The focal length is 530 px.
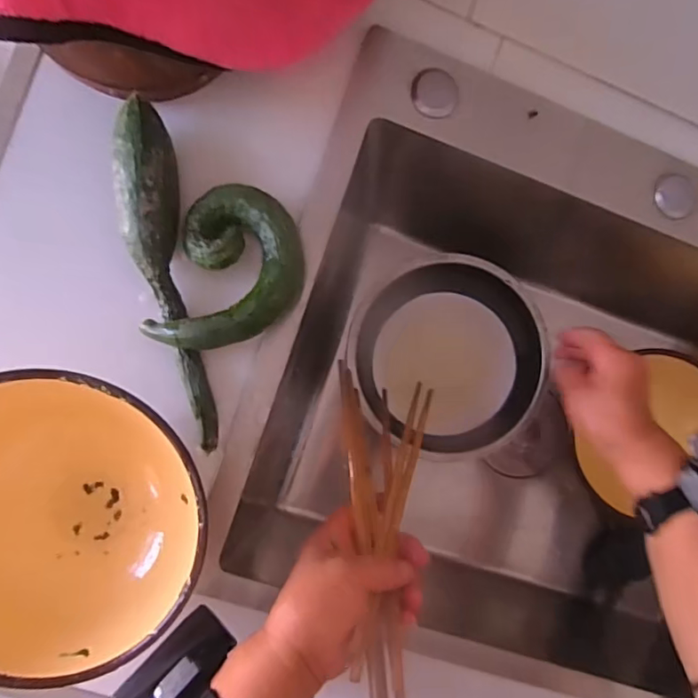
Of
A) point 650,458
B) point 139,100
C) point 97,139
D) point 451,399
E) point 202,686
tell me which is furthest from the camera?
point 451,399

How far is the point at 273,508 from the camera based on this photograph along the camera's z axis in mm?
555

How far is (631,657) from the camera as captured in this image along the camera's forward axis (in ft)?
1.72

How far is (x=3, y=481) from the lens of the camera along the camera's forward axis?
36.5 cm

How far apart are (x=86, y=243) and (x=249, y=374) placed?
0.539 ft

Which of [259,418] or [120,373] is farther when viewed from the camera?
[120,373]

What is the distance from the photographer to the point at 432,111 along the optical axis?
43.4 cm

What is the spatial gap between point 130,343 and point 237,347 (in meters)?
0.11

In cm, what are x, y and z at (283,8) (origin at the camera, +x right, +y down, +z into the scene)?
(-3.6, -20.6, 35.9)

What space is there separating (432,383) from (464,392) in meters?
0.03

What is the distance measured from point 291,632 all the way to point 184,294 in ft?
0.81

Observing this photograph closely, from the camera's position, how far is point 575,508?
756 millimetres

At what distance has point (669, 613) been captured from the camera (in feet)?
1.08

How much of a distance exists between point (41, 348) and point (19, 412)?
0.08 metres

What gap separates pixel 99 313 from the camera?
448 millimetres

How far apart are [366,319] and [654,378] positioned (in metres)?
0.34

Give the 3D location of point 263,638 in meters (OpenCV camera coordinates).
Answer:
(-0.050, 0.174, 0.306)

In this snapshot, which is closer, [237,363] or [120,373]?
[237,363]

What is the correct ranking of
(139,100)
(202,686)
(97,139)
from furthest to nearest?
1. (97,139)
2. (139,100)
3. (202,686)

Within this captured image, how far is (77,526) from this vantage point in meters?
0.38

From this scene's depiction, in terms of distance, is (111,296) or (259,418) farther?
(111,296)

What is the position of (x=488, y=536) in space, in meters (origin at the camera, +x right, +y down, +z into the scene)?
(0.226, 0.304, 0.797)

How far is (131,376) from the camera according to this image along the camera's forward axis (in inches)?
18.01
